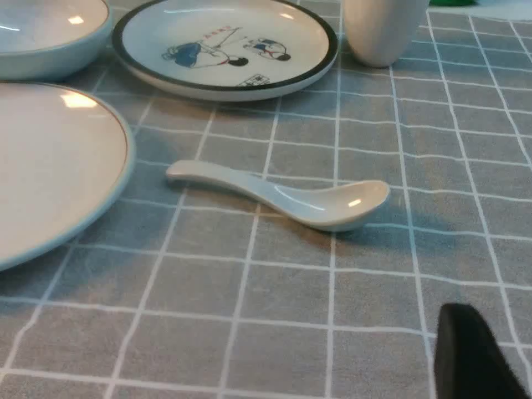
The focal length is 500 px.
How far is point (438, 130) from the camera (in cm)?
39.4
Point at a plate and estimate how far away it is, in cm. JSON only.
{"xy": [219, 50], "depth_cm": 44.0}
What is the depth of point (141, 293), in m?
0.259
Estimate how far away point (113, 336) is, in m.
0.240
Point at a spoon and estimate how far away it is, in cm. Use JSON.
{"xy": [334, 209], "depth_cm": 30.2}
